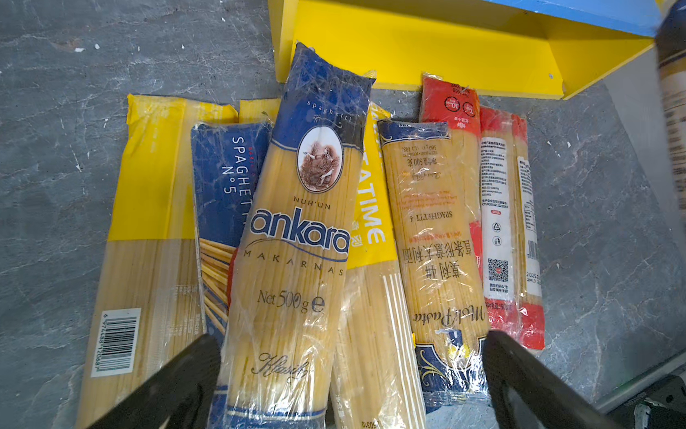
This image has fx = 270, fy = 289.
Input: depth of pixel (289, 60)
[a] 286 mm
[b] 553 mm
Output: a
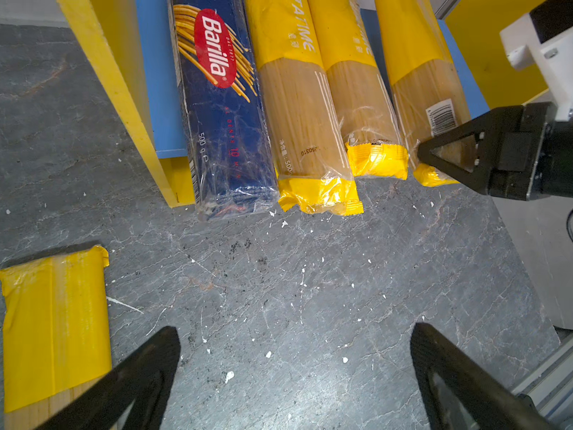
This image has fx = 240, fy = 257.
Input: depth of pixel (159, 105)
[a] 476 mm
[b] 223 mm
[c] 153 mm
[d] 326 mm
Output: b
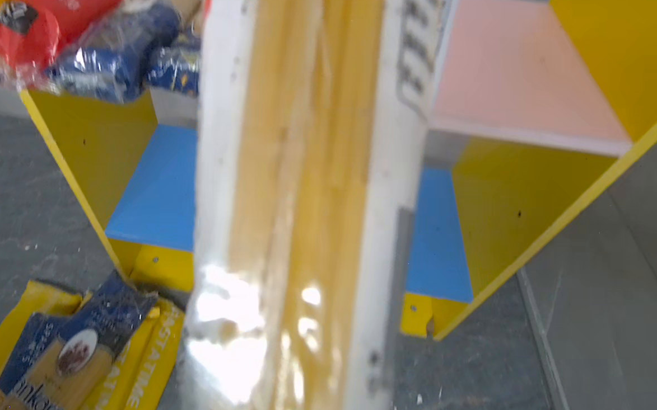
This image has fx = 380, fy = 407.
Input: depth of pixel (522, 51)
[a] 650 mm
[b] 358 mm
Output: b
